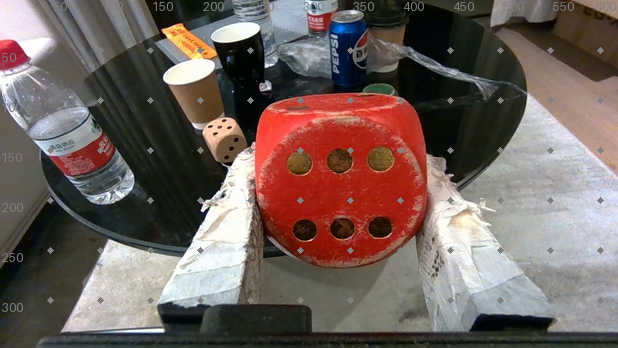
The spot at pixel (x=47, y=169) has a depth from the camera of 50.4 centimetres.
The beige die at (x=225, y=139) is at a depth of 43.7 centimetres.
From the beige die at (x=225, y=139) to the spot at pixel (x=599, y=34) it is 171.2 centimetres.
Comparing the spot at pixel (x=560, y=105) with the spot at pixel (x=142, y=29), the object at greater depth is the spot at pixel (x=142, y=29).
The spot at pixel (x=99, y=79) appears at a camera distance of 74.1 centimetres.
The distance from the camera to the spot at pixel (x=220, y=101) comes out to 52.2 centimetres.
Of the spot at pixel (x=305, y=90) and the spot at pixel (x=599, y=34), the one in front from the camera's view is the spot at pixel (x=305, y=90).
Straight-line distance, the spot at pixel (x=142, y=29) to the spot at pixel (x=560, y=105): 188.0 centimetres.
